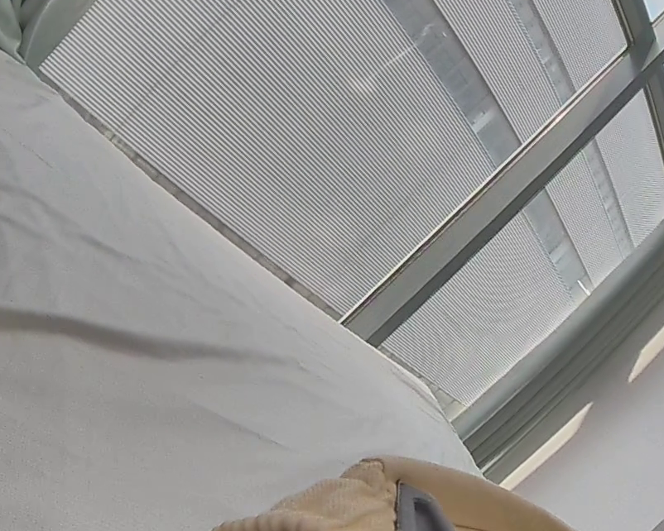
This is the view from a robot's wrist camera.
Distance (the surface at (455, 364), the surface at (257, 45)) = 1403 millimeters
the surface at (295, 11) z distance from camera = 1069 millimeters
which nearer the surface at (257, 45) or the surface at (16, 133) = The surface at (16, 133)
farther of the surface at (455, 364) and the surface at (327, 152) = The surface at (455, 364)
